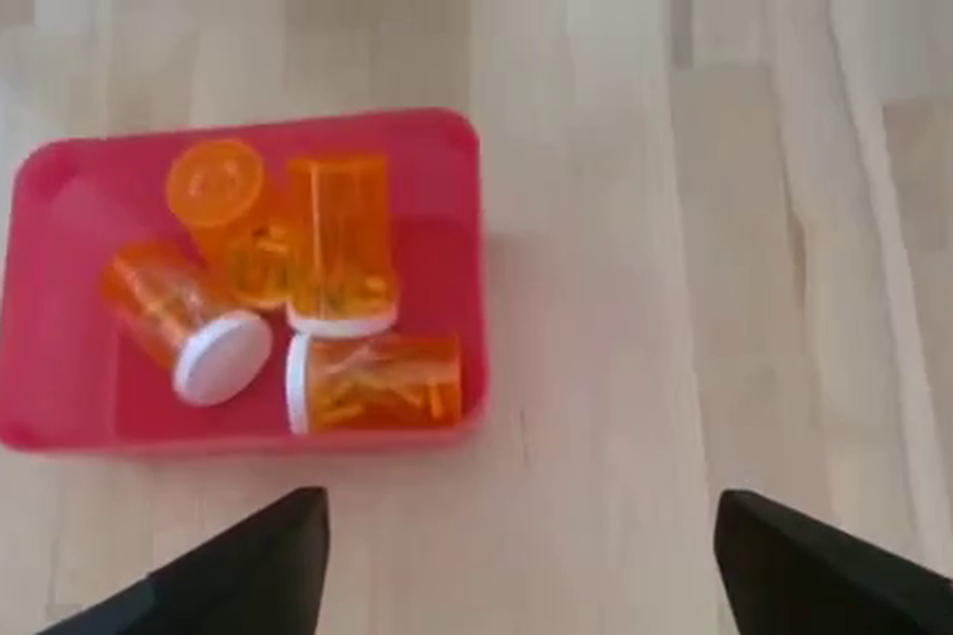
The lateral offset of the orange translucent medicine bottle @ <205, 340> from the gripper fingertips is 107 millimetres left.
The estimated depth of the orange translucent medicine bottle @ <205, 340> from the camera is 276 millimetres.
